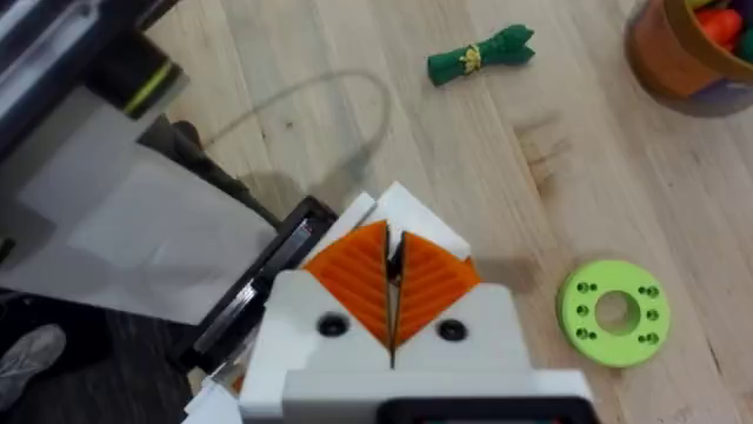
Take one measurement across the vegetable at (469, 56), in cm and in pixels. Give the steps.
Actual size ~ 9.3 cm
Endpoints: (427, 68), (526, 42)
Size in pixels = sqrt((526 - 427)**2 + (68 - 42)**2) = 102 px
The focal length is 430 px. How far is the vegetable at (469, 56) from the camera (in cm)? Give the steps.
Distance = focal length * actual size / size in pixels = 430 * 9.3 / 102 = 39.2 cm
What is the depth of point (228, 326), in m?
0.206
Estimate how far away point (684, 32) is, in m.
0.322
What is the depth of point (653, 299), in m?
0.363
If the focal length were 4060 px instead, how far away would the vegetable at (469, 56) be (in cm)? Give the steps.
Distance = focal length * actual size / size in pixels = 4060 * 9.3 / 102 = 370.2 cm
